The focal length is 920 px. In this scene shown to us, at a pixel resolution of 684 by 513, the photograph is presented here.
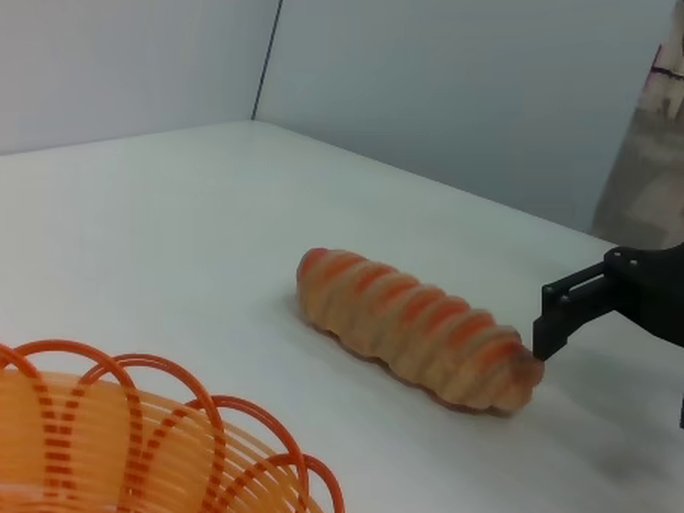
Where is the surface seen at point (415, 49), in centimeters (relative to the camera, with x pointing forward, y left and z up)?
(87.9, -7.0, 19.8)

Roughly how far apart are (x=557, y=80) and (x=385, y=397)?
0.521 m

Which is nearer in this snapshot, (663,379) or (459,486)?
(459,486)

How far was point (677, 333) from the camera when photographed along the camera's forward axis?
0.416m

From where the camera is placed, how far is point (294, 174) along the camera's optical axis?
0.763m

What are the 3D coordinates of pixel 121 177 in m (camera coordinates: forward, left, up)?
(0.637, 0.153, 0.055)

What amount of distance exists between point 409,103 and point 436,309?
484 millimetres

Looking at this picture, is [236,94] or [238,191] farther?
[236,94]

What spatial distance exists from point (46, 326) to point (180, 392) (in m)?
0.075

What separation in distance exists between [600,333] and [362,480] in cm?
27.6

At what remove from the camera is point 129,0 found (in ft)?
2.191

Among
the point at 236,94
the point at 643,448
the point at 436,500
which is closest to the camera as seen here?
the point at 436,500

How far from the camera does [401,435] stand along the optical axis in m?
0.400

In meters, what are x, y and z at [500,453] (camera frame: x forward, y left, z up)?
(0.408, -0.069, -0.086)

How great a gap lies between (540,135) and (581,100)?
48mm

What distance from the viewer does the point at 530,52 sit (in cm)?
85.8

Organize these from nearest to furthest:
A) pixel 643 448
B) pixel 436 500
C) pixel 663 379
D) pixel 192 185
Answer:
pixel 436 500 < pixel 643 448 < pixel 663 379 < pixel 192 185

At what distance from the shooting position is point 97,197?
0.587m

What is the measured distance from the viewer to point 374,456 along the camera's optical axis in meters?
0.379

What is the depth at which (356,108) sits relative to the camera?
90.8cm

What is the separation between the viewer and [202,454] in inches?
12.50

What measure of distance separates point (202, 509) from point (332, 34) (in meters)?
0.657
